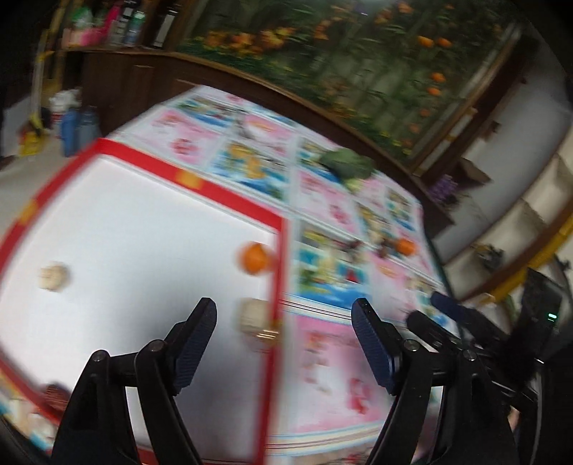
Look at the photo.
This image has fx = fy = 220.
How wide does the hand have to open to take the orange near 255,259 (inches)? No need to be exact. 1
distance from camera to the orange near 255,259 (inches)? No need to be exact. 8
